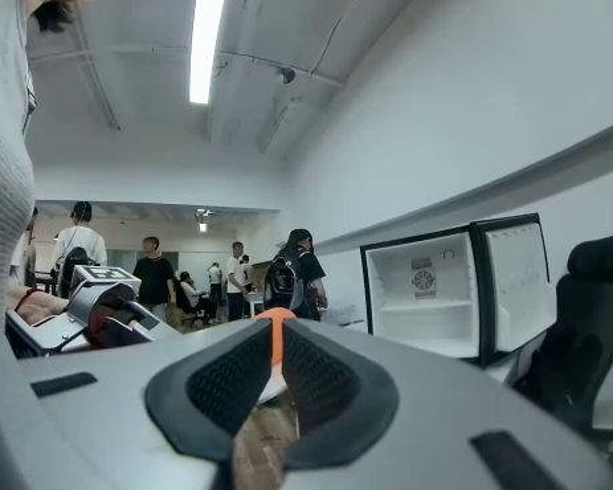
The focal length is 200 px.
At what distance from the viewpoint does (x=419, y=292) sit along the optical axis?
2.821ft

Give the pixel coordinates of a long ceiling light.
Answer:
[205, 33]

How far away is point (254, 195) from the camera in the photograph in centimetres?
294.3

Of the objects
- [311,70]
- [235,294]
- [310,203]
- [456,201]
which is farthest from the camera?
[235,294]

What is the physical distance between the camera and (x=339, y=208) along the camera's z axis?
2120mm

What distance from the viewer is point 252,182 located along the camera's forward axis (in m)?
2.94

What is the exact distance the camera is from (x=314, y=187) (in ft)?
8.26

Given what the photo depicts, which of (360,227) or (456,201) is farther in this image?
(360,227)

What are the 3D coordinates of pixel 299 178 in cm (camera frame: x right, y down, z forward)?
(-8.1, -97.4, 282.8)

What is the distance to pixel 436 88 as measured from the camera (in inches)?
41.02

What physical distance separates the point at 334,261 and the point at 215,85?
8.108 feet

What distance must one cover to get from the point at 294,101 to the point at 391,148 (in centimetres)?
129.0

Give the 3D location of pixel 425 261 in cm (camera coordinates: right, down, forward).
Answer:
(52.9, 8.0, 85.6)

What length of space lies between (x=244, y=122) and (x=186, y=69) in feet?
3.63

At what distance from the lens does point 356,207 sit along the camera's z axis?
189.7 centimetres

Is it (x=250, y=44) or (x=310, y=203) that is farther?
(x=310, y=203)

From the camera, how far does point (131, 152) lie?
2038 millimetres

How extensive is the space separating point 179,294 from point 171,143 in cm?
304.8
